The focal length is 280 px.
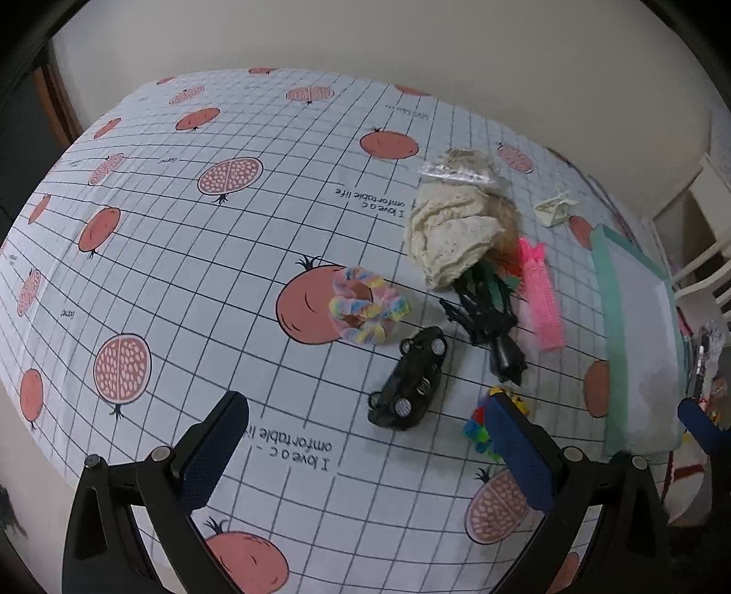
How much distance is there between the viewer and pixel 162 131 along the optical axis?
27.0cm

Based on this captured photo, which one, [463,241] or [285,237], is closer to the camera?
[463,241]

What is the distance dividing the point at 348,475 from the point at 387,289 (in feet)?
0.413

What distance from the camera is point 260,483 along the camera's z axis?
15.3 centimetres

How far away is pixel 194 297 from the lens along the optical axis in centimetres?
19.3

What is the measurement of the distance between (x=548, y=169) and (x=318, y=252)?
397 millimetres

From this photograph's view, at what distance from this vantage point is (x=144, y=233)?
207 mm

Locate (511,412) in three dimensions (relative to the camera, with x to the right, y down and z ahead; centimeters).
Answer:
(5.4, 3.6, 8.8)

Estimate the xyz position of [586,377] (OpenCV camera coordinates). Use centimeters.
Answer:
(22.4, 6.3, 21.2)

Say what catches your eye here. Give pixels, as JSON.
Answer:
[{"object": "cream lace cloth", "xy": [450, 228]}, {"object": "teal box", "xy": [613, 329]}, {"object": "multicoloured block toy", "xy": [478, 427]}]

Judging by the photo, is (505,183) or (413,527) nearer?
(413,527)

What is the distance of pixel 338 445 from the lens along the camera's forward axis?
0.170m

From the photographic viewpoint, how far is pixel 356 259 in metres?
0.222

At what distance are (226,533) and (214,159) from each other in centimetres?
35.7

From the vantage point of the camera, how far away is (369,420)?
0.557 ft

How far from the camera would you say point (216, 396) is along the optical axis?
17.0 centimetres

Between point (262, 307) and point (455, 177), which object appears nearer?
point (262, 307)

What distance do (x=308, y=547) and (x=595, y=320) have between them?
35.0 centimetres
